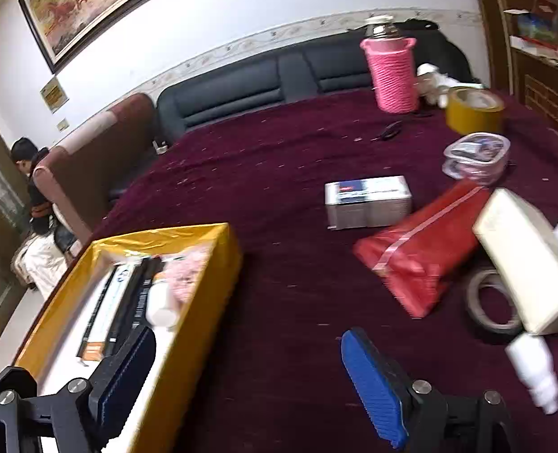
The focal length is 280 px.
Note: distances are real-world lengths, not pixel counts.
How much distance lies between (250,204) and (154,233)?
0.410 feet

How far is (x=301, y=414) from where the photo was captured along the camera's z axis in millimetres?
148

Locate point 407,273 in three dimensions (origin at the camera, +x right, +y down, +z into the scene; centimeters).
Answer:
(9.8, 3.3, 19.1)

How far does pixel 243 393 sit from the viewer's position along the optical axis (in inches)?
6.65

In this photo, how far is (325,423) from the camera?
139 mm

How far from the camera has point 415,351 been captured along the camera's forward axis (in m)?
0.158

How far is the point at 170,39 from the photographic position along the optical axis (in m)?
1.380

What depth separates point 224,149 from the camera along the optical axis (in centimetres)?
52.5

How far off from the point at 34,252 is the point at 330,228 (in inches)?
74.08

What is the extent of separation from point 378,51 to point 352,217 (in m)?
0.338

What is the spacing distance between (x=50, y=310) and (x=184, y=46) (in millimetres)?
1756

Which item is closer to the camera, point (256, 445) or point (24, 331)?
point (256, 445)

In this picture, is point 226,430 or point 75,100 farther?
point 75,100

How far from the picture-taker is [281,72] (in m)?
1.282

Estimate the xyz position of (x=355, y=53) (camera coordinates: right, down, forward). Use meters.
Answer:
(0.413, -0.888, 1.167)

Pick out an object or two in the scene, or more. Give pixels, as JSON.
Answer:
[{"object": "dropper bottle", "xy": [533, 370]}]

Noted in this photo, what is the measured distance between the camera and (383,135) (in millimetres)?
381

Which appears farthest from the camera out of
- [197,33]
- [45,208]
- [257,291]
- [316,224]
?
[197,33]
